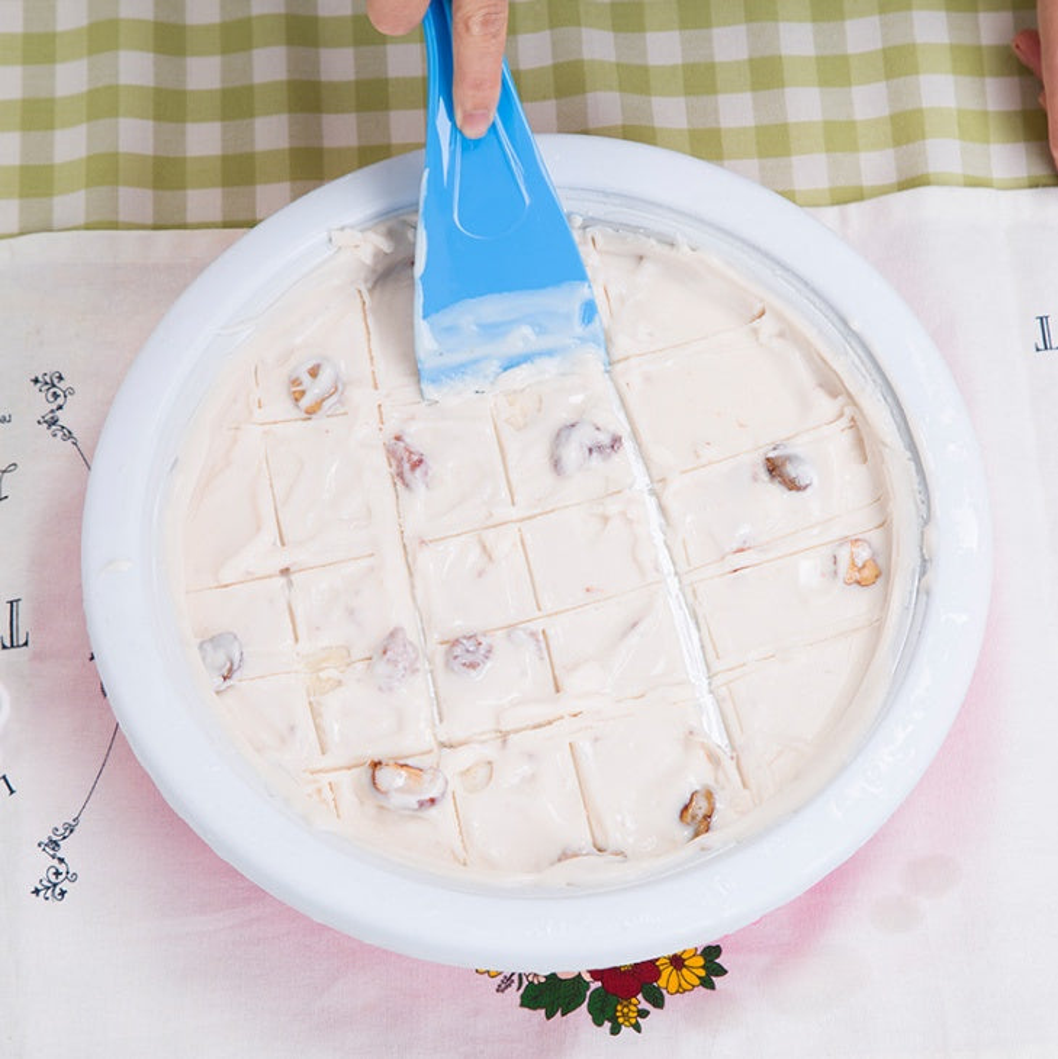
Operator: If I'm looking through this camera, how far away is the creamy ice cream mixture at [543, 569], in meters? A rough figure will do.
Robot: It's 0.59 m away.
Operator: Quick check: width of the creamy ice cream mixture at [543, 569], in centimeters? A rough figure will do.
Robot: Around 22 cm across.
